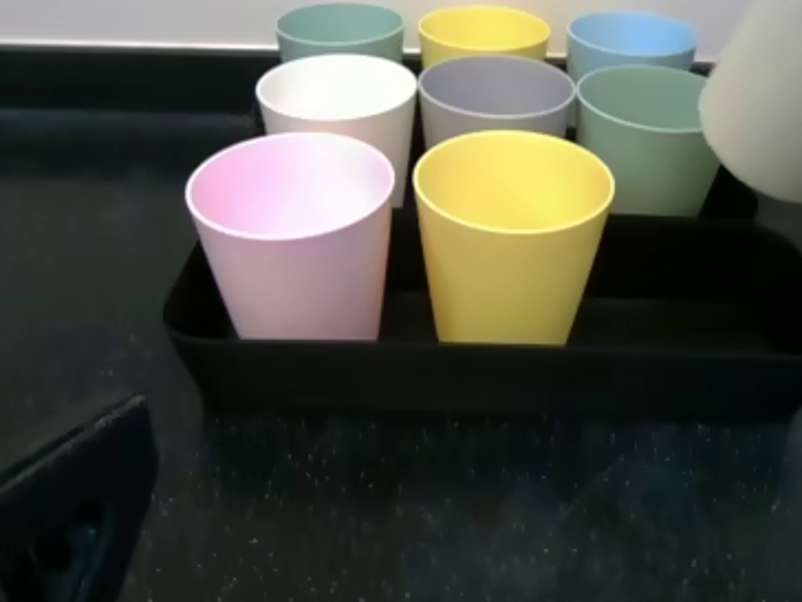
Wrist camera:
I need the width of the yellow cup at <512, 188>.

6.4 cm

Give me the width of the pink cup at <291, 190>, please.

6.5 cm

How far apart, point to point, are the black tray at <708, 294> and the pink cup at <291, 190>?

20.2 cm

